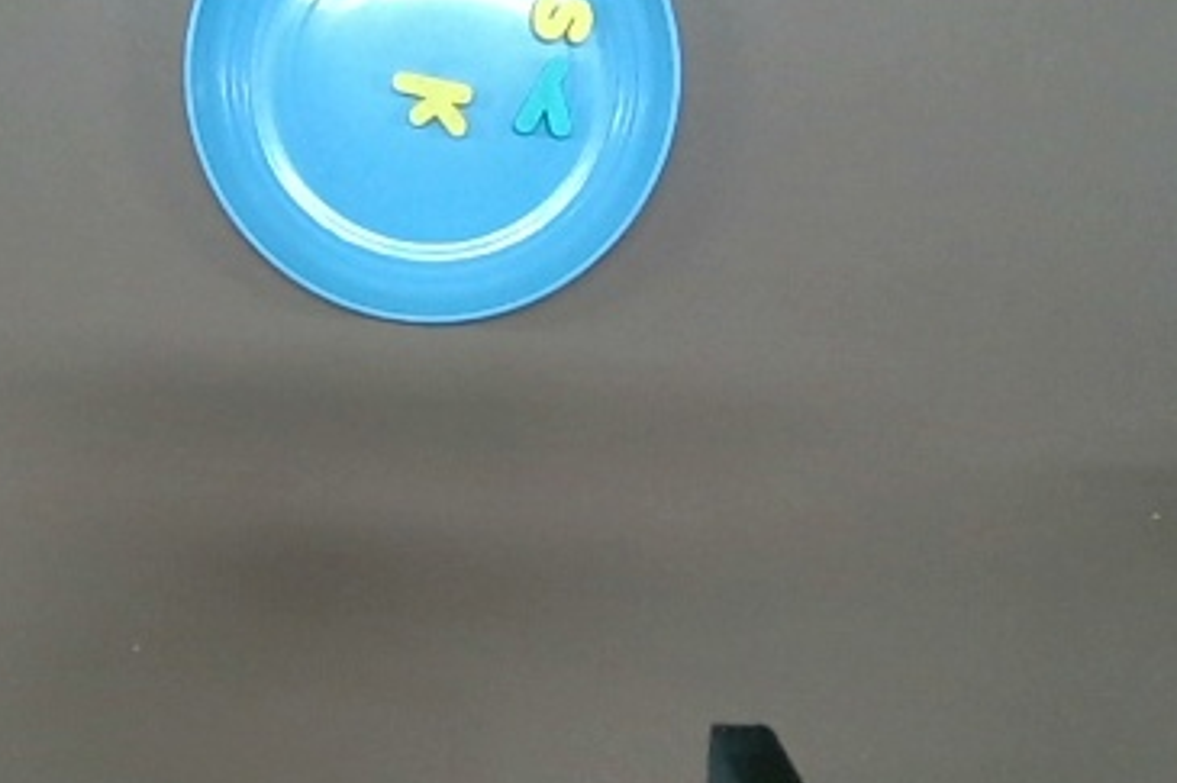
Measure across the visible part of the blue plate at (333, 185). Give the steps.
Physical span ≈ 19.8 cm
Edges: (185, 74), (682, 74)
Apparent span = 682 − 185 = 497 px
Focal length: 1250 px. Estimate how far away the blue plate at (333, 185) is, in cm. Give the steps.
Depth = focal length × physical span / apparent span = 1250 × 19.8 / 497 = 49.8 cm
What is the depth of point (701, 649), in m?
0.55
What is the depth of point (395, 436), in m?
0.54
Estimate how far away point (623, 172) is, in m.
0.51
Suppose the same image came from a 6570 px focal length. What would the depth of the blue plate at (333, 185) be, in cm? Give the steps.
Depth = focal length × physical span / apparent span = 6570 × 19.8 / 497 = 261.7 cm
